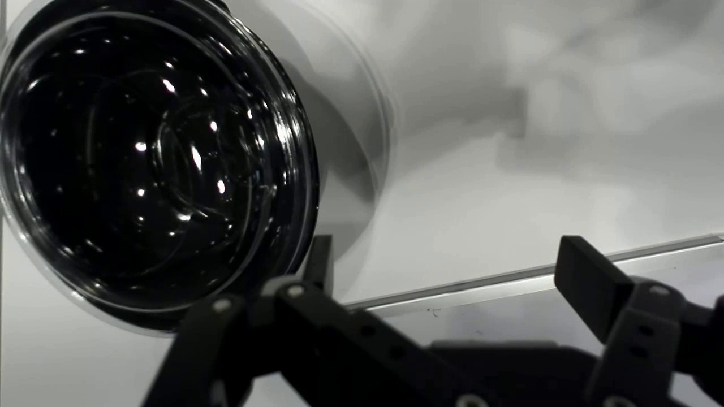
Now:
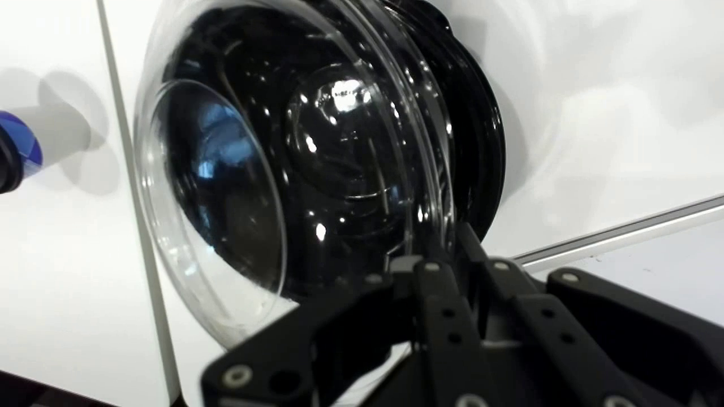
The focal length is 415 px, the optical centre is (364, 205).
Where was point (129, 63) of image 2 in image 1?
hidden
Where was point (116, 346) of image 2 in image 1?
out of view
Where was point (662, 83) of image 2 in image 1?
[498, 149]
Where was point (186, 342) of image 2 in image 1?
[20, 353]
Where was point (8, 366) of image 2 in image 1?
out of view
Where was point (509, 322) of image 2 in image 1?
on the gripper
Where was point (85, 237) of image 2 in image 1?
out of view
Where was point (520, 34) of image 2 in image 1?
[380, 82]
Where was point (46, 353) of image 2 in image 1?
out of view
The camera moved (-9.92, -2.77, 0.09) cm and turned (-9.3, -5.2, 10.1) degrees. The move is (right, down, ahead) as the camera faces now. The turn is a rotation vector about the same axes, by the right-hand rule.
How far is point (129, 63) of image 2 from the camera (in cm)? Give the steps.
In image 1: hidden, so can't triangulate
Depth by eye: about 40.8 cm
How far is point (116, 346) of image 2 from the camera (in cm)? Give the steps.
In image 1: out of view, so can't triangulate
Depth by eye: about 62.0 cm
